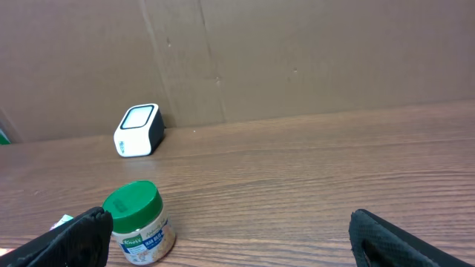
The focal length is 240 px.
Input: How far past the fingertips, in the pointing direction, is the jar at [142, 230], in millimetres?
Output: 129
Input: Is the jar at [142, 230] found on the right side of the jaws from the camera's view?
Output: no
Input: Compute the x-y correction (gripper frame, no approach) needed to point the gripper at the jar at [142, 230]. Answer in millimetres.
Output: left: 106, then down: 143
